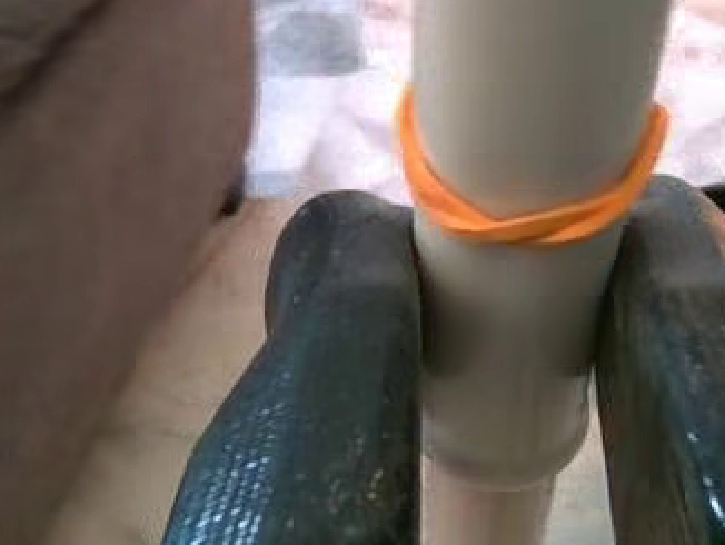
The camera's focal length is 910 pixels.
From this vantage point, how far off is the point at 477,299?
Close to 0.084 m.
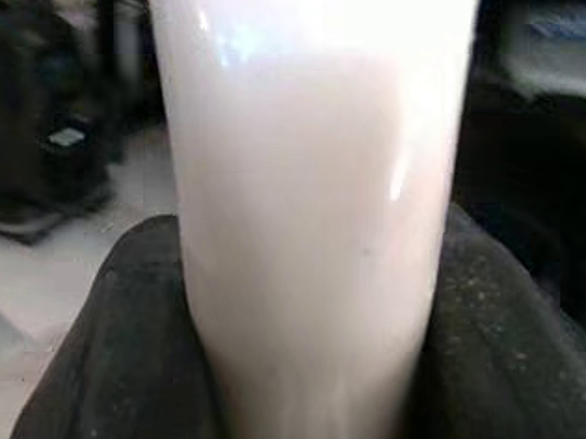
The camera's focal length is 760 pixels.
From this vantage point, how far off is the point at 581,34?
Close to 1.053 m.
